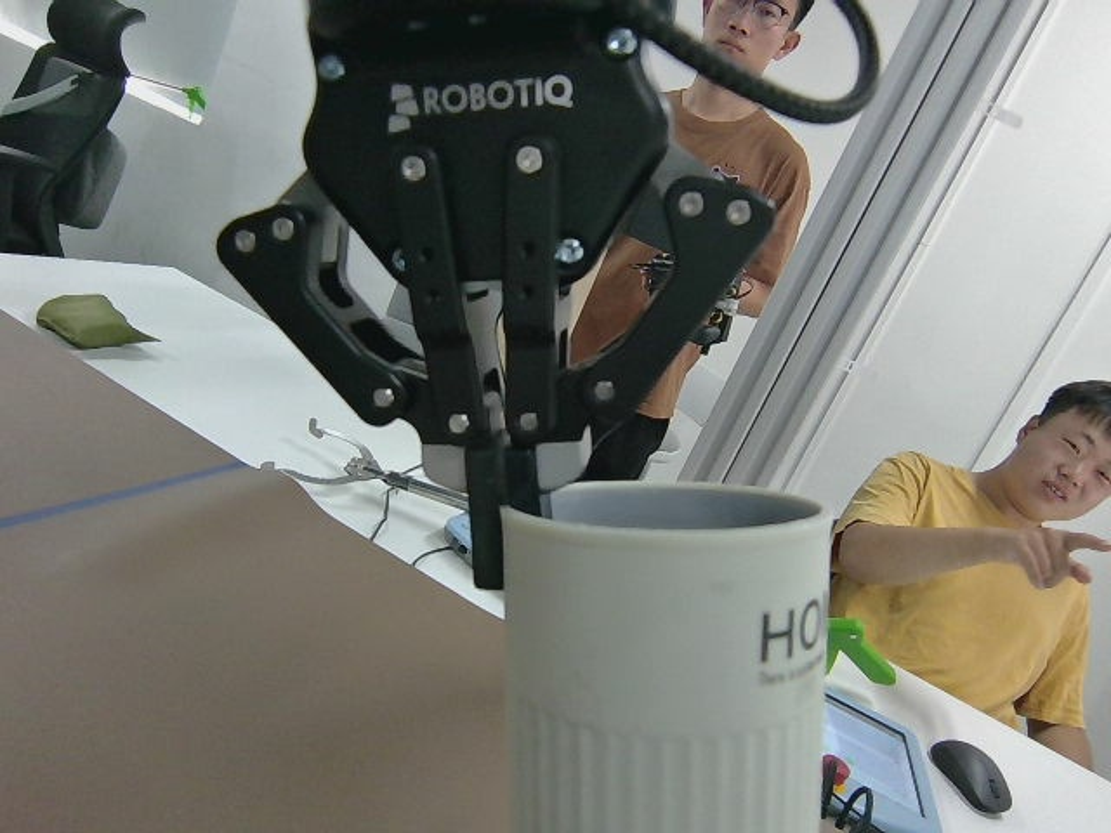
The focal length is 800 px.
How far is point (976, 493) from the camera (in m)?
1.506
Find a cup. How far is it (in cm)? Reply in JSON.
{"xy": [665, 603], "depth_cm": 15.7}
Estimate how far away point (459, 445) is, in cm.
19.0
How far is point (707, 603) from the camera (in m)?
0.157
